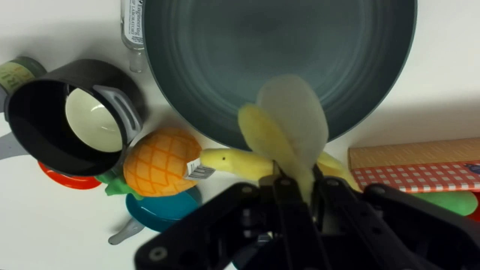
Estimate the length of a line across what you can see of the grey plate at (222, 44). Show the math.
True size ≈ 25.2 cm
Opposite edges: (153, 74), (398, 74)
Apparent size = 398 − 153 = 245 px
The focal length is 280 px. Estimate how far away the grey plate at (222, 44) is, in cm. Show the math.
Distance = focal length × true size ÷ apparent size = 280 × 25.2 ÷ 245 = 28.8 cm
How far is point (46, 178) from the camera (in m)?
0.45
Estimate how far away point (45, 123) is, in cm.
31.2
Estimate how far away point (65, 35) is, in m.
0.31
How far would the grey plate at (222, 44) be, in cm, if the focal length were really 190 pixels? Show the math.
Distance = focal length × true size ÷ apparent size = 190 × 25.2 ÷ 245 = 19.5 cm
